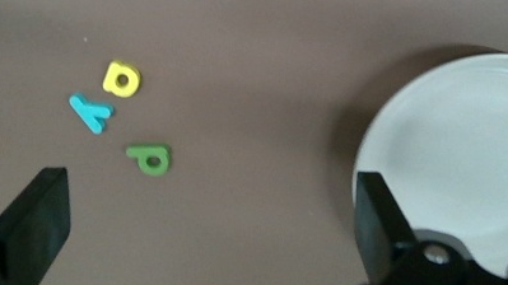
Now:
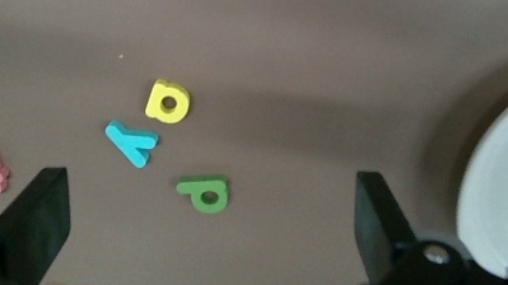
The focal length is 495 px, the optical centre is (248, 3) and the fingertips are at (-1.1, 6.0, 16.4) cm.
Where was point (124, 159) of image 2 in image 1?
[83, 126]
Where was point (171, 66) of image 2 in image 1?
[126, 50]
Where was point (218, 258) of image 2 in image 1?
[159, 215]
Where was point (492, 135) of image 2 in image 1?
[378, 116]
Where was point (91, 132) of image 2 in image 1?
[57, 102]
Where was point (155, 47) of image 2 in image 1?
[115, 34]
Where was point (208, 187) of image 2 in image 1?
[153, 152]
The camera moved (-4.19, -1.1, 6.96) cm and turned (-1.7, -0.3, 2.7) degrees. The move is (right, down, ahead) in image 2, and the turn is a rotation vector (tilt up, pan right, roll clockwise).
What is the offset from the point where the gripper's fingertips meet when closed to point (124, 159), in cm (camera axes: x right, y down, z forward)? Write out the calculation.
Match in image 1: (83, 126)
Lens distortion: small
With the camera's turn undone = (83, 126) rotated by (1.7, 0.3, -2.7) degrees = (93, 118)
Parallax in y = 118 - 159 = -41 px
Pixels from centre = 118 - 3 = 115 px
Depth = (focal length × move down - pixels from centre × move ahead) / parallax = (495 × (-1.1) - 115 × 6.96) / (-41) = (-544.5 - 800.4) / (-41) = -1344.9 / (-41) = 32.8 cm
Right of the camera = (x - centre x) × depth / focal length = (124 - 248) × 32.8 / 495 = -8.2 cm
Down from the camera = (y - centre y) × depth / focal length = (159 - 3) × 32.8 / 495 = 10.3 cm
Offset = (right, down, depth) - fingertips = (-8.2, 10.3, 32.8) - (-1.1, 6.0, 16.4) = (-7.1, 4.3, 16.4) cm
If I closed now, would that point be between the fingertips? no
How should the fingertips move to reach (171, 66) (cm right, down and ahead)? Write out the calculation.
Match in image 1: (126, 50)
Lens distortion: small
With the camera's turn undone = (126, 50) rotated by (1.7, 0.3, -2.7) degrees = (131, 41)
Parallax in x = 131 - 171 = -40 px
Pixels from centre = 131 - 248 = -117 px
Depth = (focal length × move right - pixels from centre × move ahead) / parallax = (495 × (-4.19) - (-117) × 6.96) / (-40) = (-2074.05 - (-814.32)) / (-40) = -1259.73 / (-40) = 31.5 cm
Right of the camera = (x - centre x) × depth / focal length = (171 - 248) × 31.5 / 495 = -4.9 cm
Down from the camera = (y - centre y) × depth / focal length = (66 - 3) × 31.5 / 495 = 4.0 cm
Offset = (right, down, depth) - fingertips = (-4.9, 4.0, 31.5) - (-1.1, 6.0, 16.4) = (-3.8, -2.0, 15.1) cm
If I closed now, would that point be between the fingertips? no
